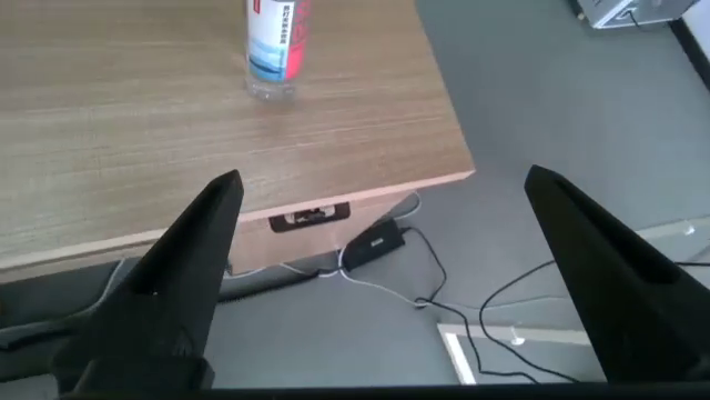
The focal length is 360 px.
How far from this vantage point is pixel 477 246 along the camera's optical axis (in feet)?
4.436

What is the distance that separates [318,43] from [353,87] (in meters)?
0.069

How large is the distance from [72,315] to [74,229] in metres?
0.756

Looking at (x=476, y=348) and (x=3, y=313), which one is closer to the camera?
(x=3, y=313)

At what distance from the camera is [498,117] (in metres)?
1.545

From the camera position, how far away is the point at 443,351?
3.895ft

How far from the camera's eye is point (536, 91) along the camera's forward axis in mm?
1634

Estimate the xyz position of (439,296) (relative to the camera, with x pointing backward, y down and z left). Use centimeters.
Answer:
(-125.5, 33.6, -29.0)

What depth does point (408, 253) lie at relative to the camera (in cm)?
125.2

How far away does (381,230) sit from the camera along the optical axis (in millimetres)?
1226

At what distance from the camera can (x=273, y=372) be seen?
1.017 meters

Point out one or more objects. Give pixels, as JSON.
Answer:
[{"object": "water bottle", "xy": [272, 46]}]

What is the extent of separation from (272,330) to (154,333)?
3.484 feet

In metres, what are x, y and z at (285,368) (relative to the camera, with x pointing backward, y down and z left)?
(-1.030, 0.483, 0.201)

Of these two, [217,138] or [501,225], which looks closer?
[217,138]

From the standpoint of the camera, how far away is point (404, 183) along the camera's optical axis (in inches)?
16.84

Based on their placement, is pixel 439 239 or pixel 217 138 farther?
pixel 439 239

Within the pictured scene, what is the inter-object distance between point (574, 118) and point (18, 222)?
1.906 metres
